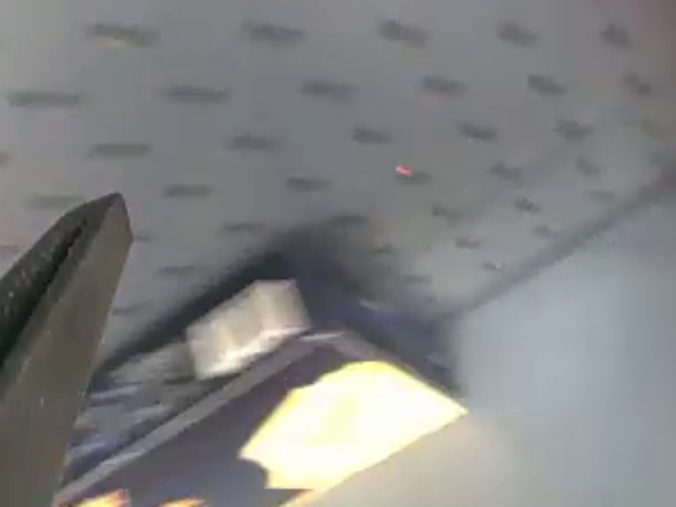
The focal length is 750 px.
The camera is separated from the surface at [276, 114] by 19.7cm.
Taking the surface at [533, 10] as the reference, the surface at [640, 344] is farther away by 7.0cm.
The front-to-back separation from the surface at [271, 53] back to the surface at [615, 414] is 7.7cm.
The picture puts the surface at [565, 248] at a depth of 28.8cm.
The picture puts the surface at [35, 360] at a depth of 9.2cm.
